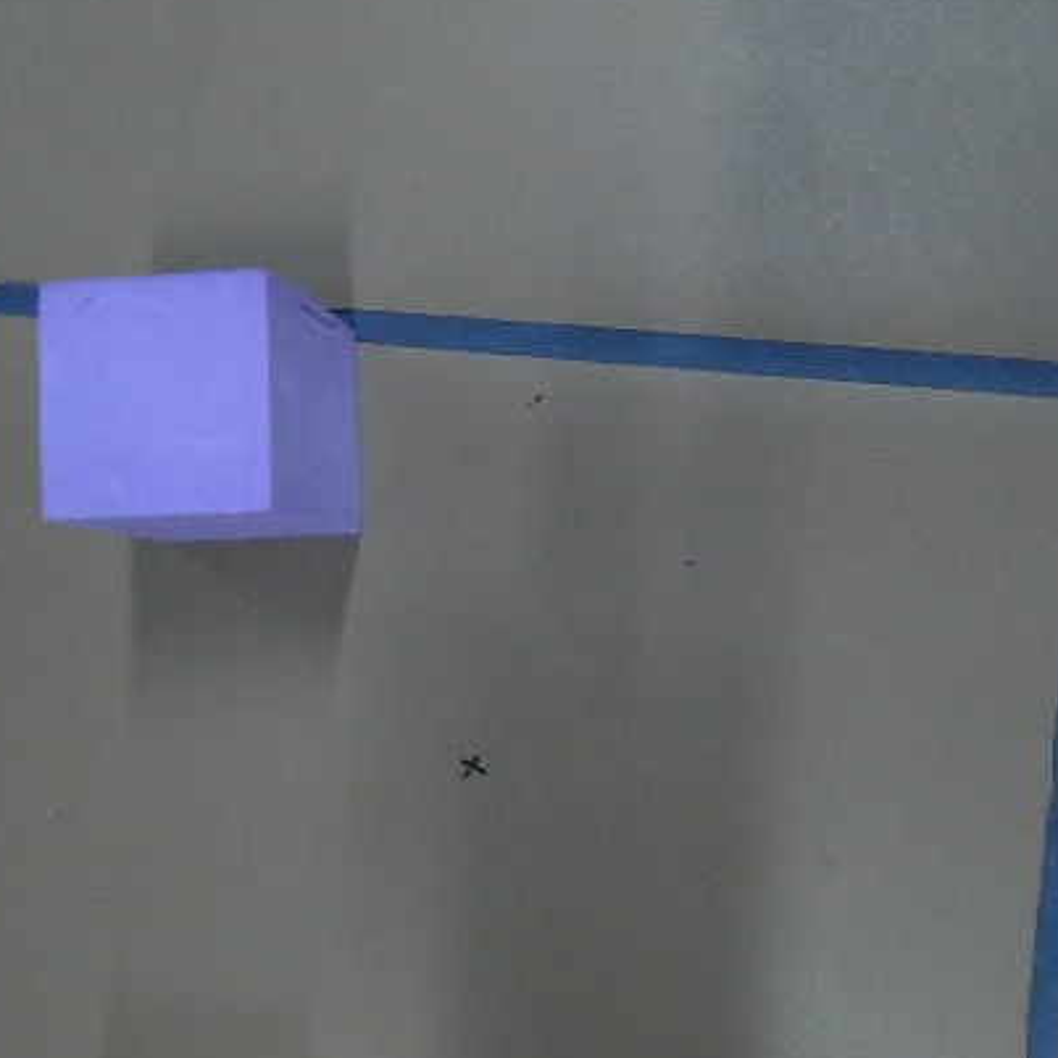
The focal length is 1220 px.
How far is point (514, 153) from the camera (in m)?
0.353
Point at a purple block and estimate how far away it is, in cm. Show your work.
Location: (201, 388)
Endpoints: (41, 412), (357, 399)
Size in pixels = √((357 - 41)² + (412 - 399)²) = 316 px
Real size ≈ 8.1 cm
Distance = focal length × real size / size in pixels = 1220 × 8.1 / 316 = 31.3 cm
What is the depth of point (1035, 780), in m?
0.334
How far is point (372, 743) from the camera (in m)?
0.352
